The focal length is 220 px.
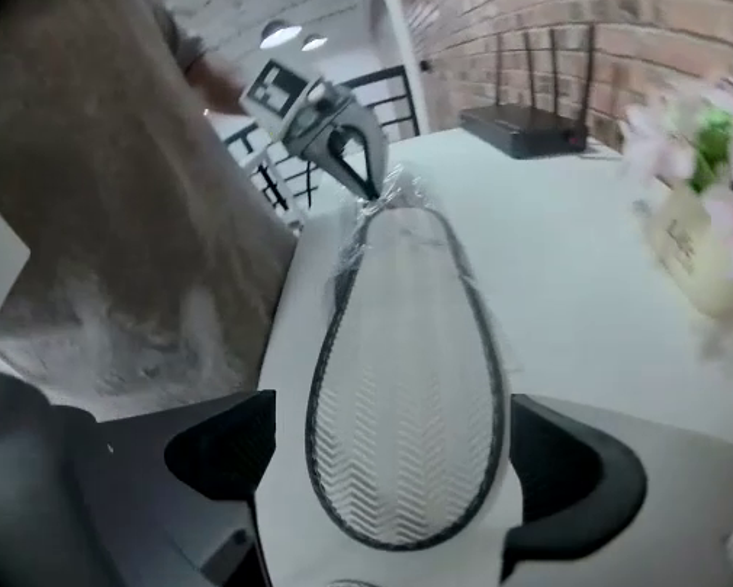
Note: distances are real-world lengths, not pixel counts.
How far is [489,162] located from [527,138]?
0.074m

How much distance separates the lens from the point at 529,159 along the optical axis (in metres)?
0.273

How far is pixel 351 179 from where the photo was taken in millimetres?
244

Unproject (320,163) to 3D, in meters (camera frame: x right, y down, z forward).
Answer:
(-0.059, -0.157, 0.242)

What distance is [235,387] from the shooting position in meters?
0.179

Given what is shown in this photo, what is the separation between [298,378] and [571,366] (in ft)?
0.707

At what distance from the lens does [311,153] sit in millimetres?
238

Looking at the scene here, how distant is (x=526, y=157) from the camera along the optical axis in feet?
0.889

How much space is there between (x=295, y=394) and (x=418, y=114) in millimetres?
1783

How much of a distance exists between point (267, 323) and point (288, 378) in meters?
0.066

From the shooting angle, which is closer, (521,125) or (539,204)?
(539,204)

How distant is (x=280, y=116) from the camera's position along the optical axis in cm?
19.4

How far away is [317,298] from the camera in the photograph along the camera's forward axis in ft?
0.760

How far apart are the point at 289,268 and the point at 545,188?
36.3 cm

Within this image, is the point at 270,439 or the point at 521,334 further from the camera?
the point at 521,334

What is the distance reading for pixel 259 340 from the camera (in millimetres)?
209

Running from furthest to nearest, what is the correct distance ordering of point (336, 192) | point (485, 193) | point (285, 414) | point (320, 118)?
point (336, 192) > point (485, 193) > point (320, 118) > point (285, 414)

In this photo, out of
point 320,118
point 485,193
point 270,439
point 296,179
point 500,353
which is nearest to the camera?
point 270,439

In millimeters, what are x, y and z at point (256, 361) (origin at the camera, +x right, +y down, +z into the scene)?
(-107, 66, 201)

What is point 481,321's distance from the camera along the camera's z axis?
15.9cm

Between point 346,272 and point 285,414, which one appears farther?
point 346,272

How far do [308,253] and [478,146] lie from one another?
0.383 metres

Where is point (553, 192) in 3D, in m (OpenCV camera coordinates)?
(0.246, -0.132, 0.215)
